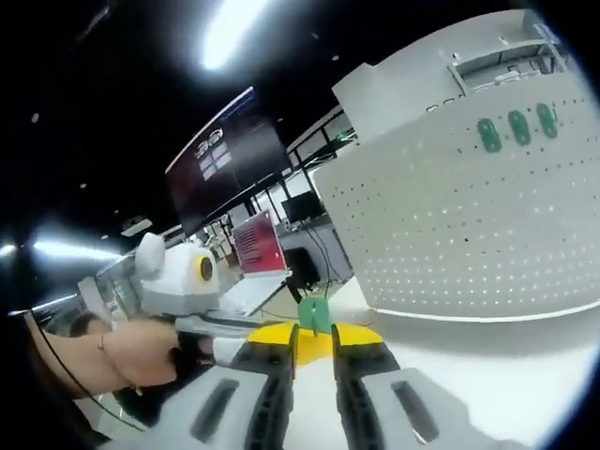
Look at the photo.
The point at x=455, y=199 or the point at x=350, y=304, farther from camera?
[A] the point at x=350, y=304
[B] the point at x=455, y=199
[A]
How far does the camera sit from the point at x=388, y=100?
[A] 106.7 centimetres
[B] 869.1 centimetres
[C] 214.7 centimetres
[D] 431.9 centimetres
[C]
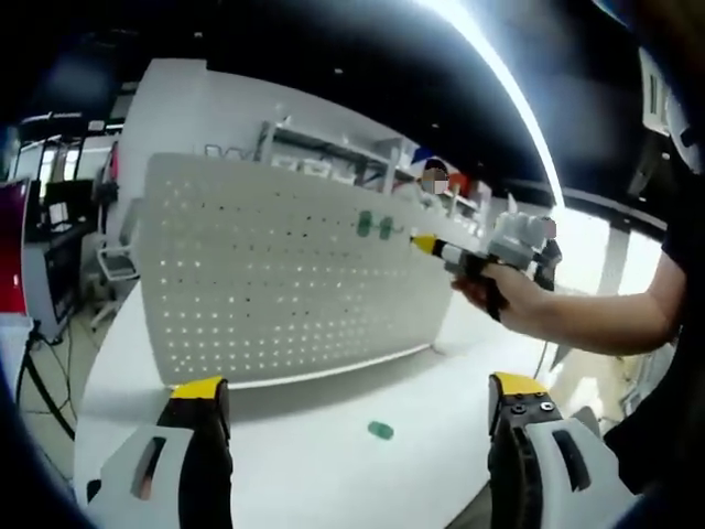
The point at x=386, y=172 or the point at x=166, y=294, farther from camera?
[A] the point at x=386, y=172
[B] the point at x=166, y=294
[A]
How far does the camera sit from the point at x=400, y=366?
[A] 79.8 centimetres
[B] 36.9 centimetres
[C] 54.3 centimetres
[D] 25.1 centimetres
[C]
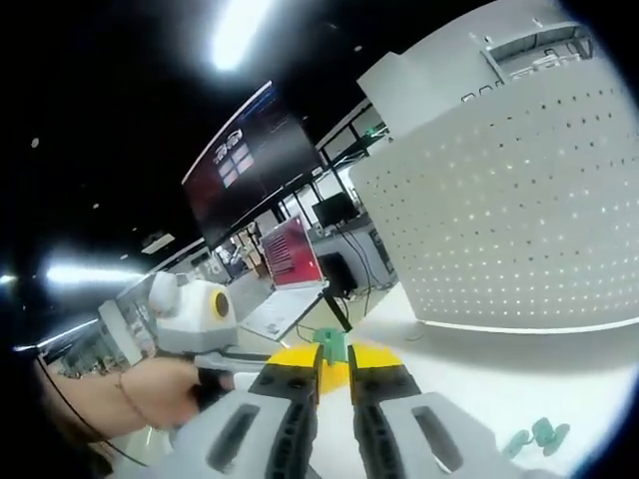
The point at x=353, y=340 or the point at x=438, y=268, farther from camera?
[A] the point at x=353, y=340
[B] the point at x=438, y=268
[A]
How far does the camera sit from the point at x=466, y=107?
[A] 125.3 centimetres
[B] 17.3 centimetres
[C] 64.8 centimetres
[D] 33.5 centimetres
[B]
